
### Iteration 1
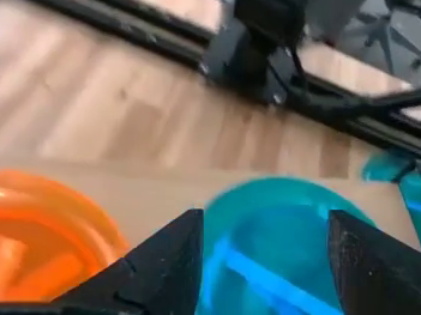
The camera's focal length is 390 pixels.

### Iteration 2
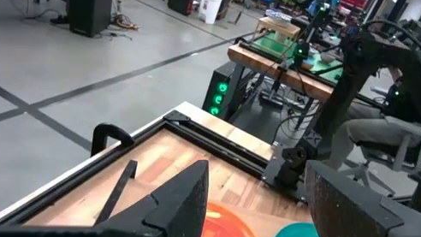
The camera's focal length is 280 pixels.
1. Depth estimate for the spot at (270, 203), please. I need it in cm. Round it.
Approximately 66 cm
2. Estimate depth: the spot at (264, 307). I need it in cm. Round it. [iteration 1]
Approximately 23 cm
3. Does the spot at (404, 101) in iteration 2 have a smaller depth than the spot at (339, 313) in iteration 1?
Nope
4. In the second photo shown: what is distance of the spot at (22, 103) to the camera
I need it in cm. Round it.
Approximately 215 cm
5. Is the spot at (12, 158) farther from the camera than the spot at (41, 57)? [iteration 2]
Nope
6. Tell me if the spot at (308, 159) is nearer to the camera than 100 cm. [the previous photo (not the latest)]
Yep
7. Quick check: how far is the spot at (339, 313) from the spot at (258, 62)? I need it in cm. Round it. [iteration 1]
Approximately 35 cm
